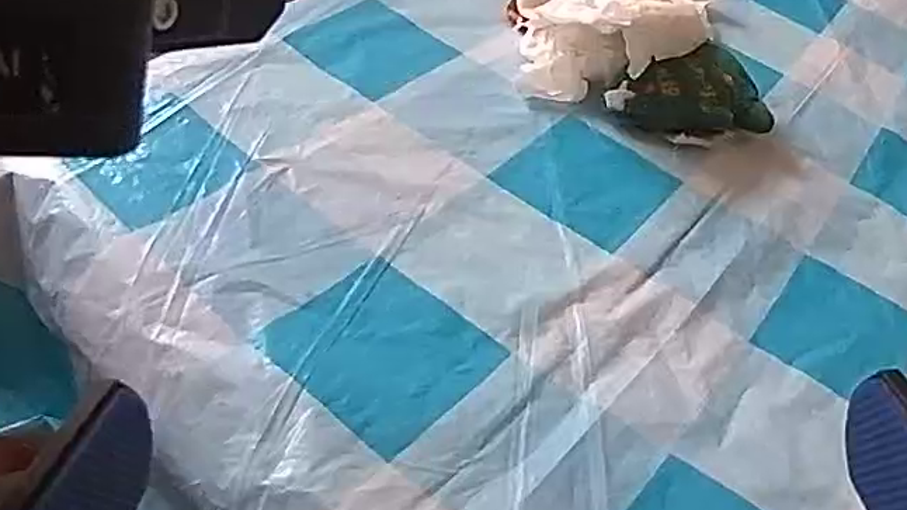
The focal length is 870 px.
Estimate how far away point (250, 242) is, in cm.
26.0
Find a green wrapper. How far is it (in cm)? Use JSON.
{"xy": [695, 99], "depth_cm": 33.5}
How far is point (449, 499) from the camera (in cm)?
20.4
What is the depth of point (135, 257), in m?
0.24
